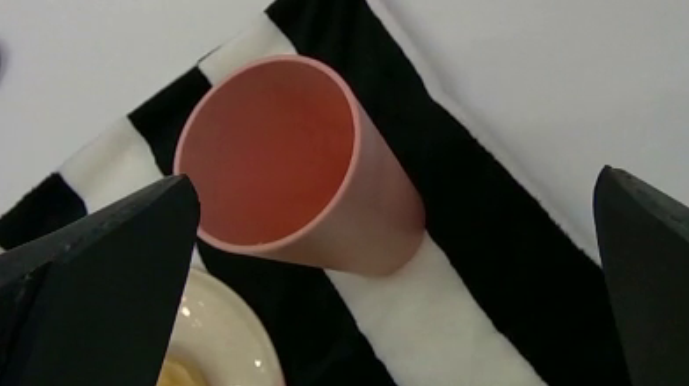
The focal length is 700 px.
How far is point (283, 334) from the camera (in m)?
0.38
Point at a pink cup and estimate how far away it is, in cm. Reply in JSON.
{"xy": [299, 181], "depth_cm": 36.4}
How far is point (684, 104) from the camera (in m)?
0.37
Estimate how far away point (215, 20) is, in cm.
50.7
